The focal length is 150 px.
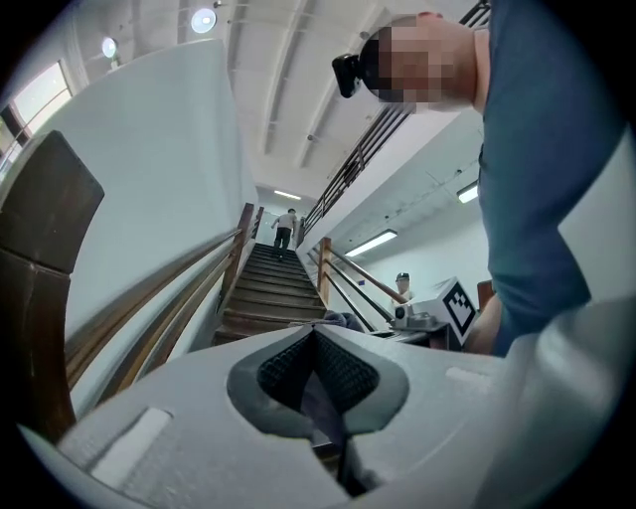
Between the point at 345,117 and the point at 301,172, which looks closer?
the point at 345,117

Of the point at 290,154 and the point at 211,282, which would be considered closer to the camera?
the point at 211,282

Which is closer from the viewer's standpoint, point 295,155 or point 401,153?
point 401,153

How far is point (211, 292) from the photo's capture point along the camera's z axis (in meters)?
1.307

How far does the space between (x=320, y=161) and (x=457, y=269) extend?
5.012 meters

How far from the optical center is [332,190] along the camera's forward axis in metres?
3.099

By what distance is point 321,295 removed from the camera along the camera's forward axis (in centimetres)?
219.8

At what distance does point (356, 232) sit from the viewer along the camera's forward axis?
266.3 cm

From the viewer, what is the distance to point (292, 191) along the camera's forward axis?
494.5 cm

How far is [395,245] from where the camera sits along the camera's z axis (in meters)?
2.628

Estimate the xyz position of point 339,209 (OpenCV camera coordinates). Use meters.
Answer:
(0.327, -0.662, 2.205)

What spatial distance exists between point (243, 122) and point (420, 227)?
18.210ft

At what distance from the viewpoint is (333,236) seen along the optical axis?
2587 millimetres

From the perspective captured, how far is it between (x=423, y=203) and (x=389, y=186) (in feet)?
2.212

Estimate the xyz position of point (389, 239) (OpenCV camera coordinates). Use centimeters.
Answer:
(108.9, -21.2, 215.9)

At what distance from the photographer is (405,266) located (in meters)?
2.335

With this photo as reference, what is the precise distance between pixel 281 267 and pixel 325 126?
4158mm
